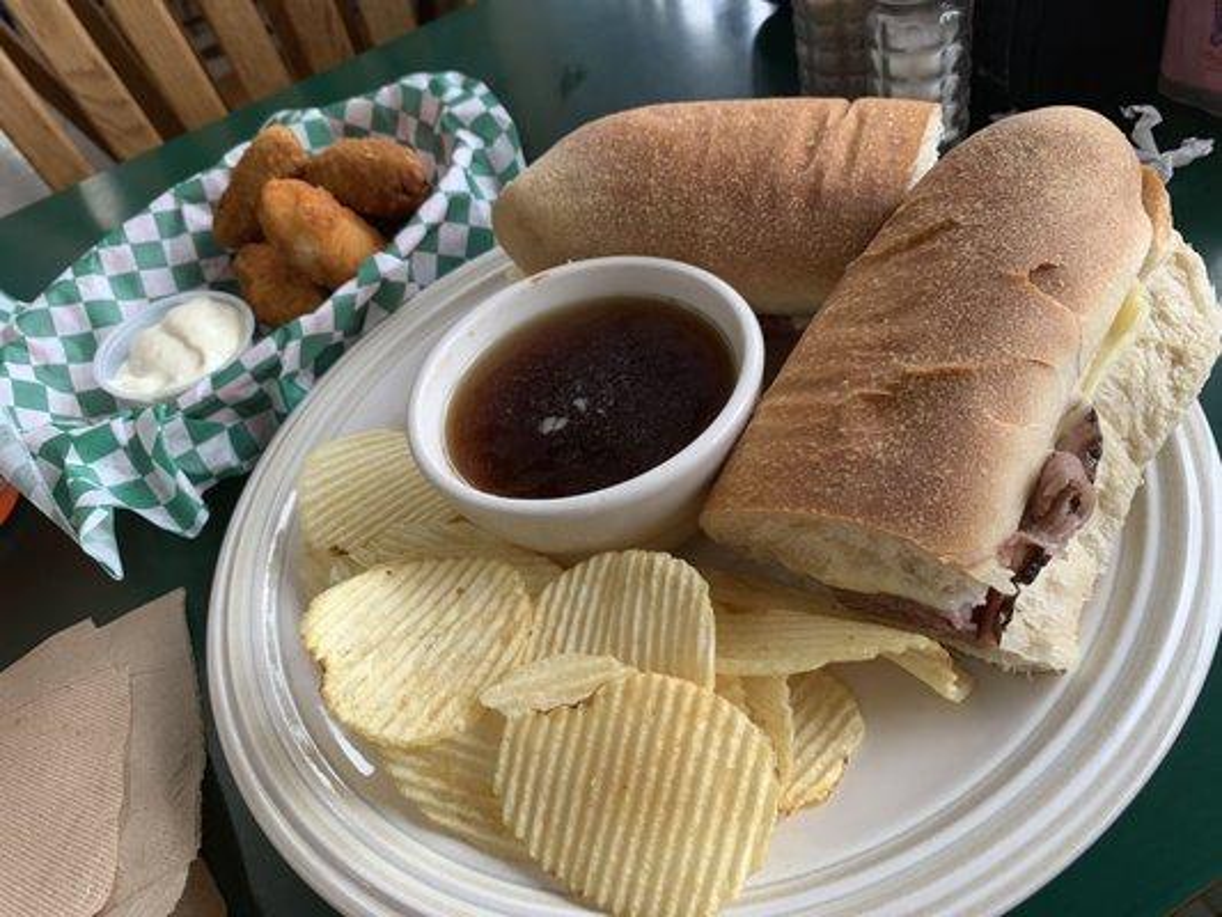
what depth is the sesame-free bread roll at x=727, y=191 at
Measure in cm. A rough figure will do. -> about 46 centimetres
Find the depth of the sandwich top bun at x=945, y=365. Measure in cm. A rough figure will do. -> about 39 centimetres
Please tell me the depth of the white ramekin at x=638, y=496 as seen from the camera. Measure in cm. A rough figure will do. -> about 40 centimetres
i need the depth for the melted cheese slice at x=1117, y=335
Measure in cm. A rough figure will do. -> about 42 centimetres
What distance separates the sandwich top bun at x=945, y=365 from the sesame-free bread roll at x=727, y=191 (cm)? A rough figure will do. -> about 10 centimetres
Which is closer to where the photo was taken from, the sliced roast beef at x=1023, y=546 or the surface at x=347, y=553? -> the sliced roast beef at x=1023, y=546
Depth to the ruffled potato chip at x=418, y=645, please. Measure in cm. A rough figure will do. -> about 41 centimetres
